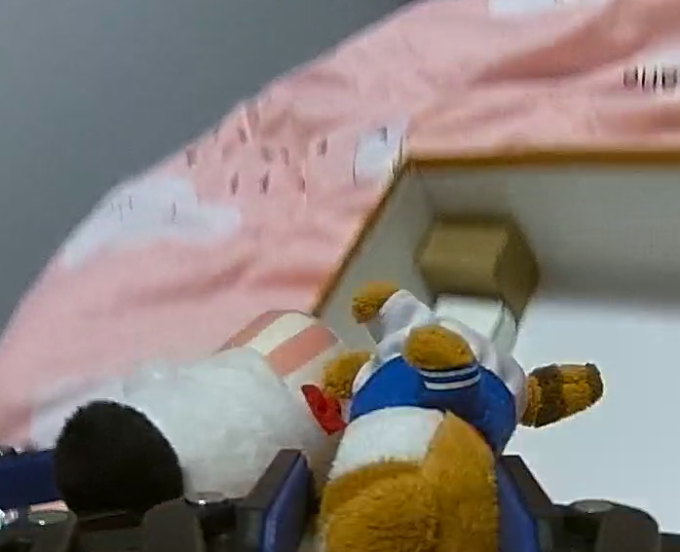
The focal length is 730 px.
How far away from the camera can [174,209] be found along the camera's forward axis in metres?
0.696

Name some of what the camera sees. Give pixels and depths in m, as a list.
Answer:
- small cardboard block [477,264]: 0.444 m
- blue sailor outfit [465,396]: 0.142 m

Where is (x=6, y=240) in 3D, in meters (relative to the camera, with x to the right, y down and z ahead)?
(-0.693, -0.076, 1.395)

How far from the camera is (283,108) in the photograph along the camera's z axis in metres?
0.759

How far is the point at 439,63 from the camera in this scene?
674 mm

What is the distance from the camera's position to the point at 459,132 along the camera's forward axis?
57.4 cm

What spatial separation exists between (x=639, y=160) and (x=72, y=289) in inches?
17.34

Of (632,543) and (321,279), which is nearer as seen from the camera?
(632,543)

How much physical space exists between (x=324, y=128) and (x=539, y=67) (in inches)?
8.48

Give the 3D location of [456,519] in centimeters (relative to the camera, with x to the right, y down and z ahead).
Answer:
(1.9, 4.2, 11.9)

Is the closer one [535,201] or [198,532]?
[198,532]

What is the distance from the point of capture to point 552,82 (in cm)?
60.3

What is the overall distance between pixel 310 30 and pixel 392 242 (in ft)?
5.265

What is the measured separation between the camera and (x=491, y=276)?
0.438m

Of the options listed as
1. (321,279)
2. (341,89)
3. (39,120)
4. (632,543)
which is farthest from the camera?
(39,120)

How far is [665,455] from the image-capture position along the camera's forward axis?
0.352 metres

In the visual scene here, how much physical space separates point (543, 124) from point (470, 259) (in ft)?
0.501

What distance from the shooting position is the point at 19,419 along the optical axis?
47.8cm
